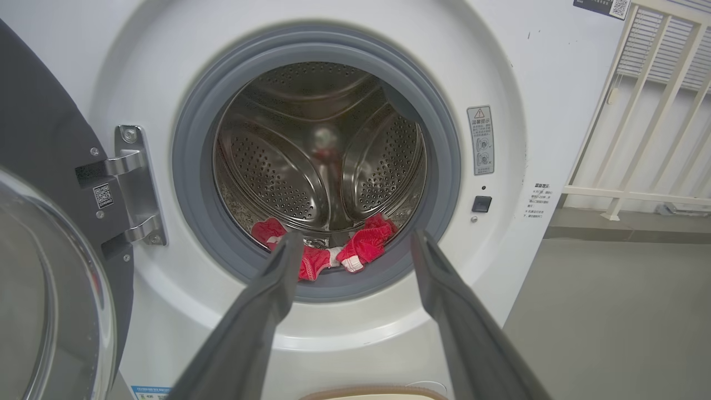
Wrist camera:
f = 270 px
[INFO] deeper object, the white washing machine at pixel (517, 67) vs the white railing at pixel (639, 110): the white railing
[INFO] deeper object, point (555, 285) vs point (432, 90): point (555, 285)
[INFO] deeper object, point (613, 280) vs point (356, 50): point (613, 280)
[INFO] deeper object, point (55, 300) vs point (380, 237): point (380, 237)
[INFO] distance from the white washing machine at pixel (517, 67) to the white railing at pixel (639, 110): 159.4 cm
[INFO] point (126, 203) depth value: 29.7 cm
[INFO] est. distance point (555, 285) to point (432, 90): 107.9 cm
